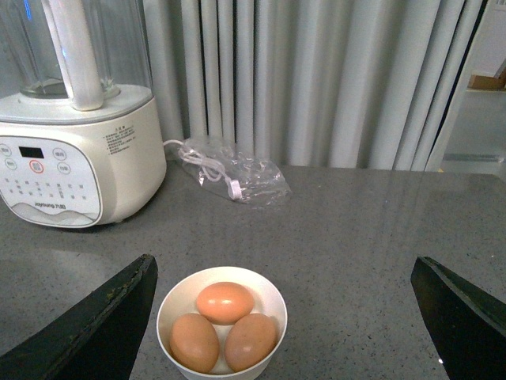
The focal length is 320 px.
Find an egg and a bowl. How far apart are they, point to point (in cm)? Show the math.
Egg: at (225, 301), depth ≈ 30.6 cm
Bowl: at (178, 302), depth ≈ 30.7 cm
Gap in the image plane ≈ 4.7 cm
Depth gap = 30.7 - 30.6 = 0.1 cm
Distance = sqrt(gap in the image plane^2 + depth gap^2) = sqrt(4.7^2 + 0.1^2) = 4.7 cm
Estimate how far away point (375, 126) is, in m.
0.649
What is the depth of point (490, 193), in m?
0.577
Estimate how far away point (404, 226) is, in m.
0.488
